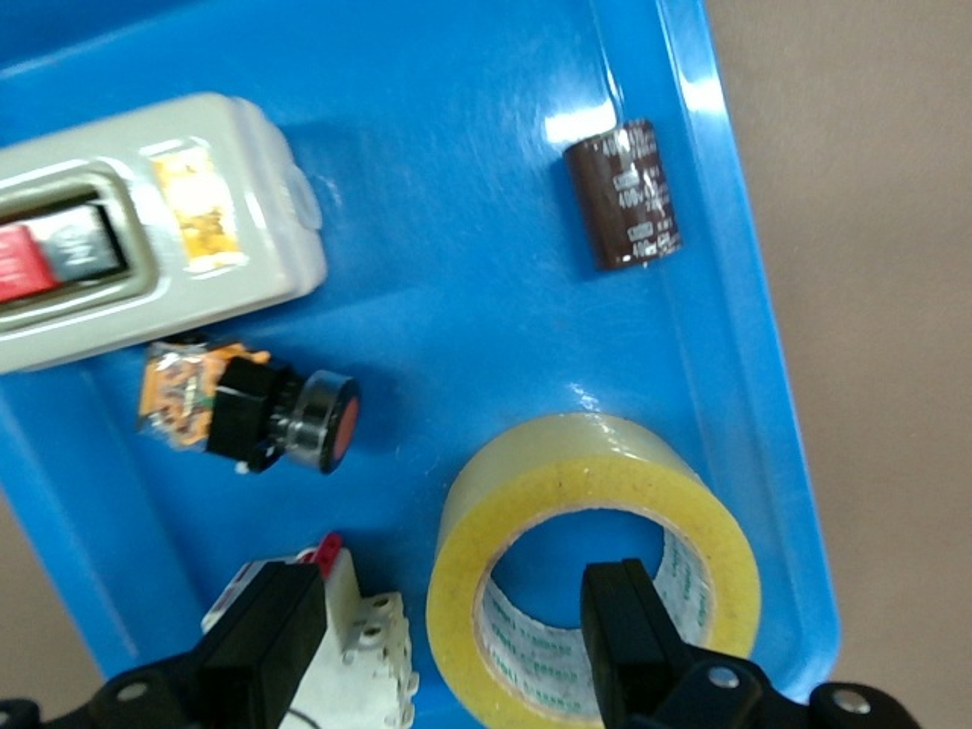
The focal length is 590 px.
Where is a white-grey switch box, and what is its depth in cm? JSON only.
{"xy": [135, 243], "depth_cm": 15.7}
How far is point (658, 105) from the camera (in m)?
0.186
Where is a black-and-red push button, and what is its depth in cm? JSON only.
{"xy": [274, 418], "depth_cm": 19.4}
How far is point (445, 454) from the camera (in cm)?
22.9
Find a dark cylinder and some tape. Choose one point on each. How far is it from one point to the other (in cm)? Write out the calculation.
Dark cylinder: at (623, 198), depth ≈ 18.3 cm
Tape: at (577, 454), depth ≈ 18.8 cm
Offset across the image ≈ 8.2 cm
Depth offset = 18.8 − 18.3 = 0.5 cm
Total distance = √(offset across the image² + depth offset²) = √(8.2² + 0.5²) = 8.2 cm
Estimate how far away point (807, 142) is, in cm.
20.4
